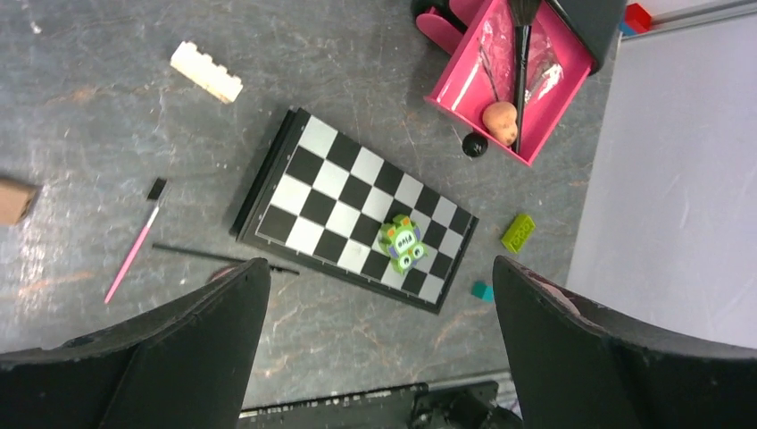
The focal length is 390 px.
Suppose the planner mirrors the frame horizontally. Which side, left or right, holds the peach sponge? Left
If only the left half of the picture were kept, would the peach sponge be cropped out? Yes
